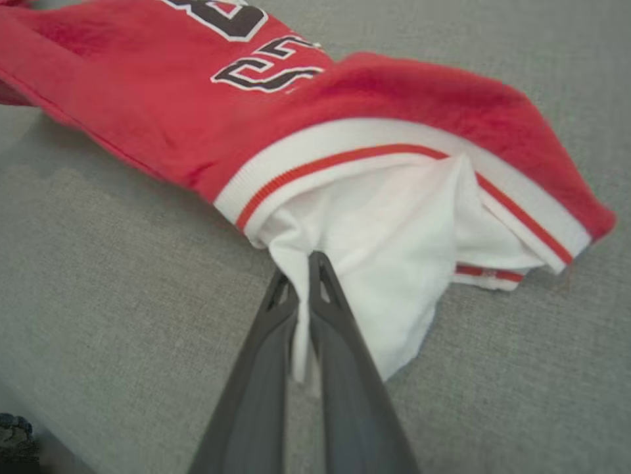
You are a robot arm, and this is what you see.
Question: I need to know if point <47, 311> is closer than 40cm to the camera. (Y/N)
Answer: Y

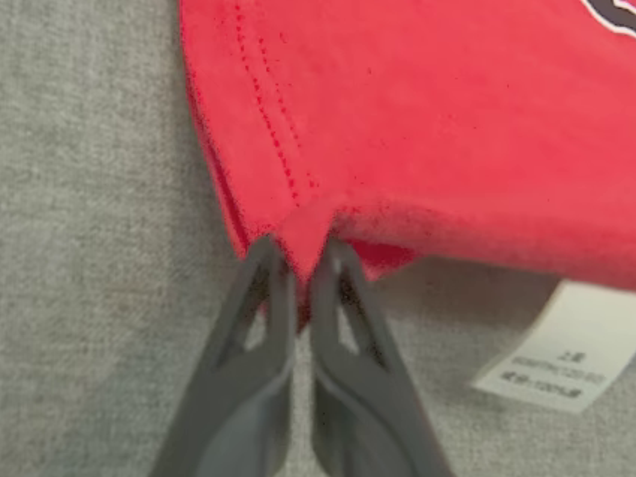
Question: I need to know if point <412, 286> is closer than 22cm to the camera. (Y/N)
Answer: Y

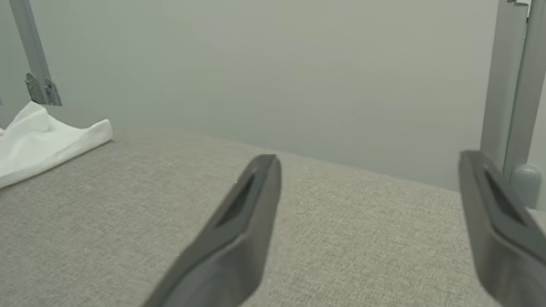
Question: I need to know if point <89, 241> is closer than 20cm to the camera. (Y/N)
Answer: N

